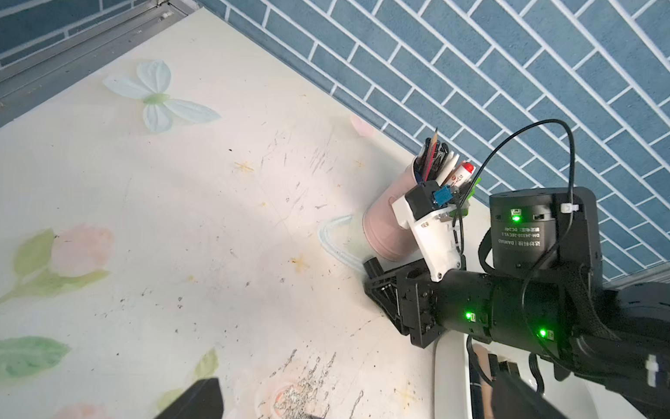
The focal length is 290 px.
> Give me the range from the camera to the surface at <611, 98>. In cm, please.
46.0 centimeters
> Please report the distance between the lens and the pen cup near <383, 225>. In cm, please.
38.5 centimeters
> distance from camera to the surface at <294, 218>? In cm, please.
37.2 centimeters
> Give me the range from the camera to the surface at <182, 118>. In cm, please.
37.3 centimeters
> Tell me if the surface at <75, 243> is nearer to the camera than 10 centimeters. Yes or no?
No
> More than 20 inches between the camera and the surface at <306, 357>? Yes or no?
No
